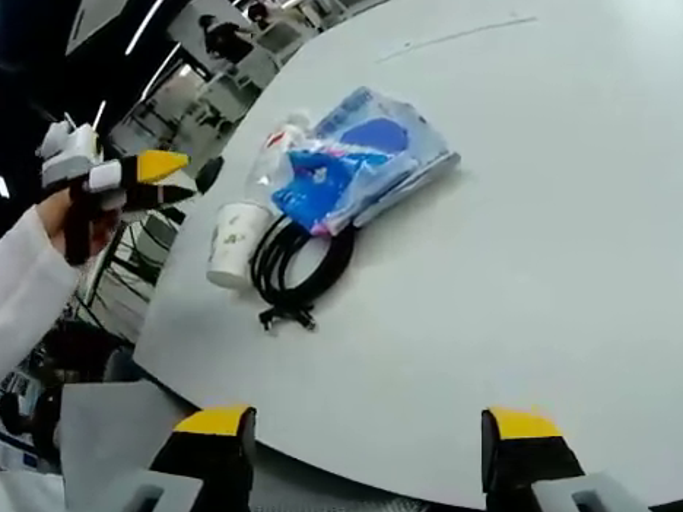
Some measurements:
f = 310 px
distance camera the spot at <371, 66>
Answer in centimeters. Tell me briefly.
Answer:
The distance from the camera to the spot at <371, 66> is 46.9 cm.
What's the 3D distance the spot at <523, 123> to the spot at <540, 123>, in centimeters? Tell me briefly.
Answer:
Straight-line distance, the spot at <523, 123> to the spot at <540, 123>: 1.7 cm.
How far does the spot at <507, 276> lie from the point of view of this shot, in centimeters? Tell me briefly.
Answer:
Seen from the camera, the spot at <507, 276> lies at a depth of 17.2 cm.
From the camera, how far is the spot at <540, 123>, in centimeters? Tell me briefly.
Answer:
The spot at <540, 123> appears at a camera distance of 20.9 cm.
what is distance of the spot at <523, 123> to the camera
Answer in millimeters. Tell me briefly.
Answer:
In camera coordinates, the spot at <523, 123> has a depth of 220 mm.
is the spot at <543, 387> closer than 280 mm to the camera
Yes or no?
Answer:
yes
